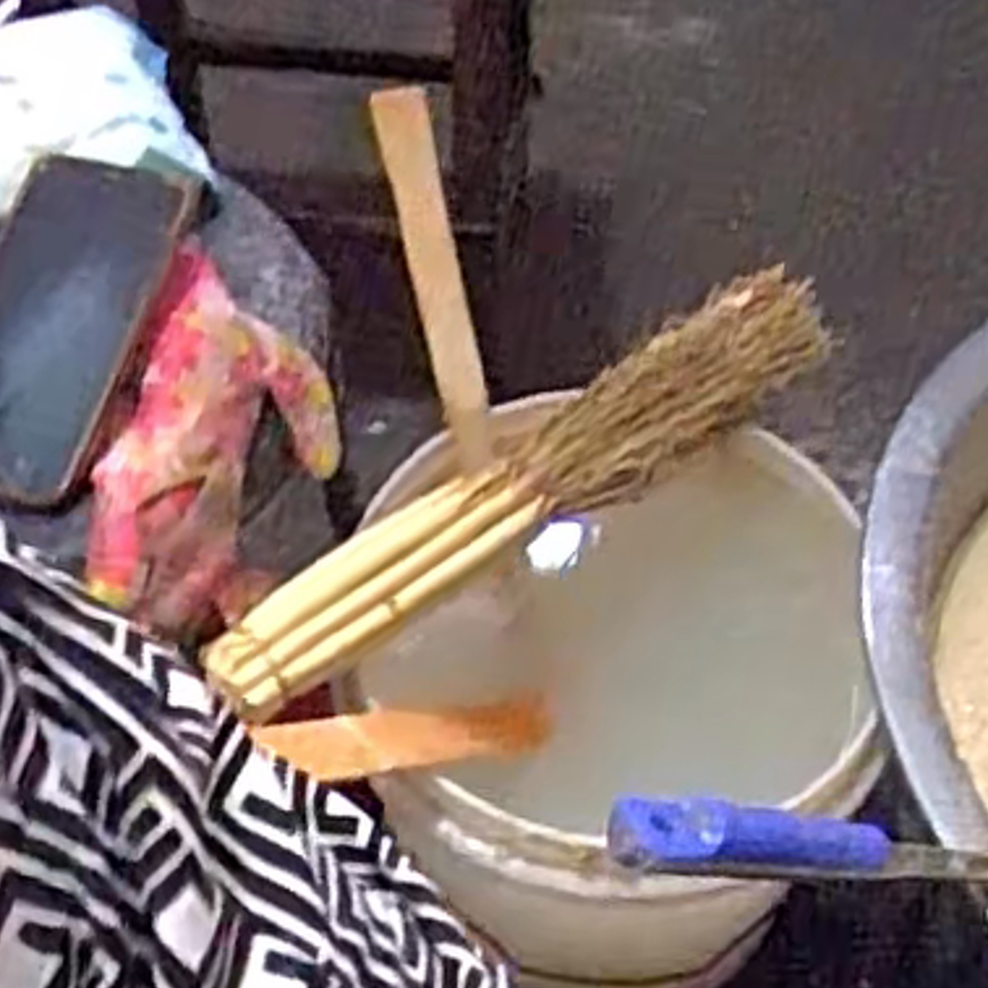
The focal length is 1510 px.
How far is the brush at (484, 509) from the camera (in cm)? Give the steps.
Edge pixels: (221, 697), (814, 303)
Real span across the view ≈ 32.2 cm
Apparent span = √((814 − 221)² + (697 − 303)²) = 712 px
Depth = focal length × real span ÷ apparent span = 1510 × 32.2 ÷ 712 = 68.3 cm
